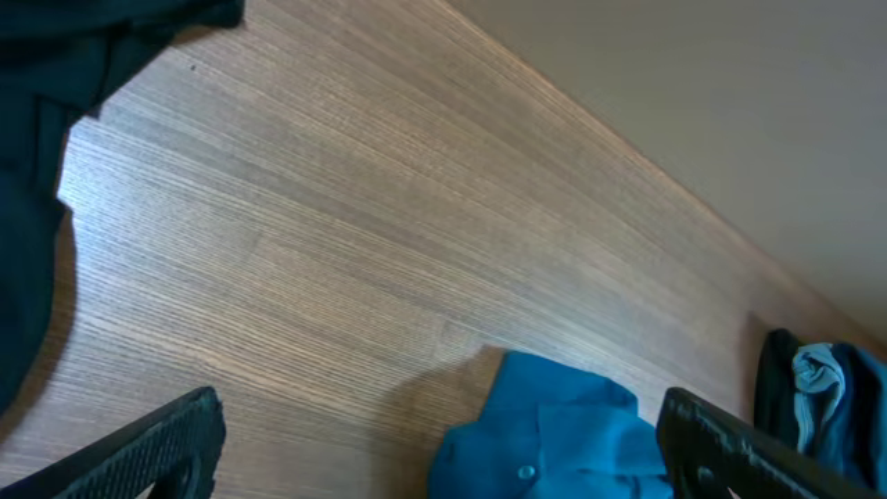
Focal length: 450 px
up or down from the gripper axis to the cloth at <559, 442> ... down
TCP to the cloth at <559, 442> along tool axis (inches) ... 6.3
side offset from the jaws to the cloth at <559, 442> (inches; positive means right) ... 3.3
